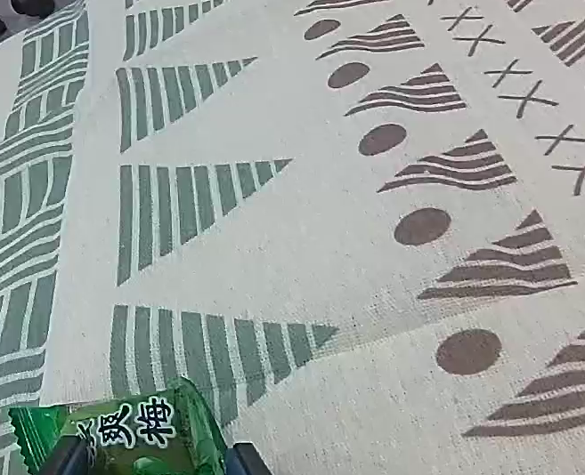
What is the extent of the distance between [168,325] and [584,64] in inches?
7.23

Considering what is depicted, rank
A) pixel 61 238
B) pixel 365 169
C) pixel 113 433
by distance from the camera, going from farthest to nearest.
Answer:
pixel 61 238 > pixel 365 169 > pixel 113 433

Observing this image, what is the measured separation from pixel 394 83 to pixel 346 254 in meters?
0.089

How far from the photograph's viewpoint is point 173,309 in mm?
214

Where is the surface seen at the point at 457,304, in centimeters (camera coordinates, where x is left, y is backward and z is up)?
(-4.7, -18.4, -1.8)

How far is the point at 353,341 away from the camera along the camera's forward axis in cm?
18.6

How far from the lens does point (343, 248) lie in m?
0.210

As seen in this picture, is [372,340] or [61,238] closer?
[372,340]

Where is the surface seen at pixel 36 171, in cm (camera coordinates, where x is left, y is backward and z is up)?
(12.3, -30.6, 3.4)

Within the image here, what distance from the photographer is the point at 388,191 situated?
0.728ft

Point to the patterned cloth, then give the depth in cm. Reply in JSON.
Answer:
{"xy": [496, 155], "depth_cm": 21.8}

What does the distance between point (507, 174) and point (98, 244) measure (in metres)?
0.154

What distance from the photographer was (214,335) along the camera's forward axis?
0.202 meters

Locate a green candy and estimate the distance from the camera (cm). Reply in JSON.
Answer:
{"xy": [151, 462], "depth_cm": 13.1}

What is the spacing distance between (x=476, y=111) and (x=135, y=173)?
14.1 cm

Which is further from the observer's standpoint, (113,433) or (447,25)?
(447,25)

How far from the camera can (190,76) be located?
31.5cm

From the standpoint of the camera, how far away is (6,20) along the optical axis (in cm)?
182.1

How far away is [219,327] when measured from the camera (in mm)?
204
